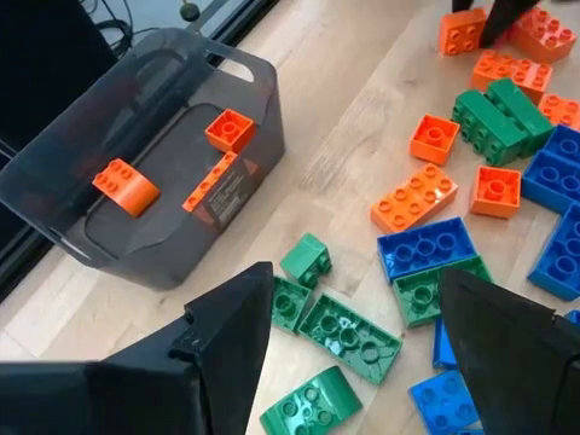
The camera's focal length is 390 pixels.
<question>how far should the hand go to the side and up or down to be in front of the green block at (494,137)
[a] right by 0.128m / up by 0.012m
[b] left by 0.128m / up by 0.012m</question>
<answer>a</answer>
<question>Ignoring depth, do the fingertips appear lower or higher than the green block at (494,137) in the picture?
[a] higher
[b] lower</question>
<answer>b</answer>
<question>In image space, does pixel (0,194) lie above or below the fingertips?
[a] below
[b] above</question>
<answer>b</answer>
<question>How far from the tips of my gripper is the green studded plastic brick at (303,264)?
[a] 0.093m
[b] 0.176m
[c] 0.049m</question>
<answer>b</answer>
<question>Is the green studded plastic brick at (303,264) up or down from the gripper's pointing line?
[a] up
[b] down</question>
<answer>b</answer>
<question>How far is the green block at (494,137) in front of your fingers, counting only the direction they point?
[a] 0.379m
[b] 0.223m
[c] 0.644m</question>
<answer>b</answer>
